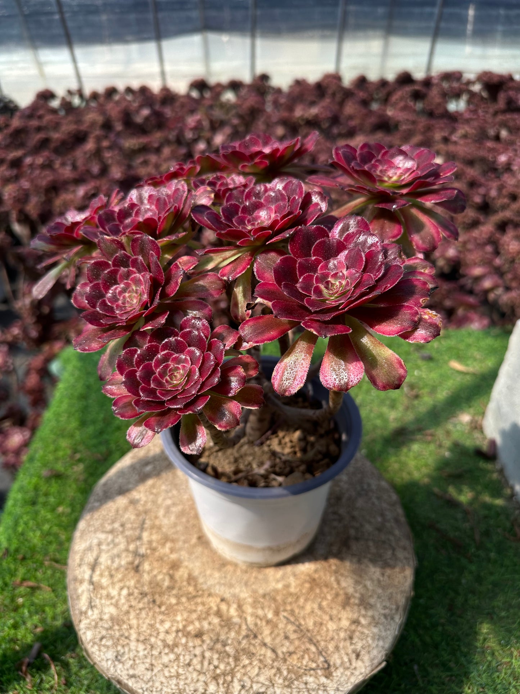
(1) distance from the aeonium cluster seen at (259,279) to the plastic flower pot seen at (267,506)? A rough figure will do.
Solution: approx. 8 inches
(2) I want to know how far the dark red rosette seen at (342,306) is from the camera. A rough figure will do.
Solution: approx. 13 inches
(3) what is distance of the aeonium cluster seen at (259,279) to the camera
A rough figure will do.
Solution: approx. 14 inches
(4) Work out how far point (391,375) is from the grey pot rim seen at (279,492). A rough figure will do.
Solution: approx. 6 inches
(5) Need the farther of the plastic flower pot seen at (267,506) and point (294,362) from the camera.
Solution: the plastic flower pot seen at (267,506)
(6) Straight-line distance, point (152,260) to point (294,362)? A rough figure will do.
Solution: approx. 4 inches
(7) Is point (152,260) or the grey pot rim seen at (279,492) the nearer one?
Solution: point (152,260)
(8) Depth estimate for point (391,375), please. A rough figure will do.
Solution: approx. 14 inches
